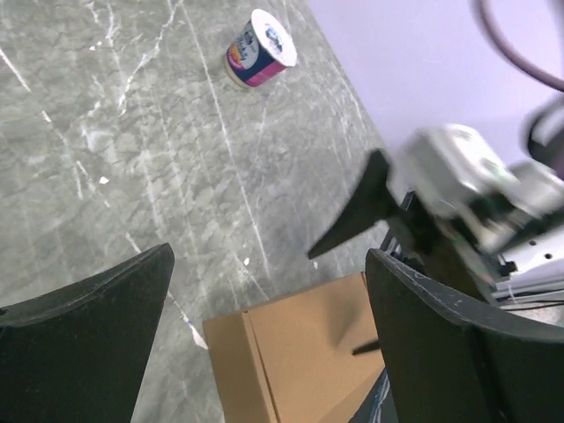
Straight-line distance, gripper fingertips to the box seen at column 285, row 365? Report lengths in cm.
About 13.6 cm from the box seen at column 285, row 365.
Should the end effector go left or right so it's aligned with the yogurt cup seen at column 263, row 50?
Left, that's it.
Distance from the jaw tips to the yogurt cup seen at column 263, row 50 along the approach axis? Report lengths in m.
0.290 m from the fingertips.
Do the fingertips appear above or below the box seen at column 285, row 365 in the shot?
In the shot, the fingertips are above the box seen at column 285, row 365.
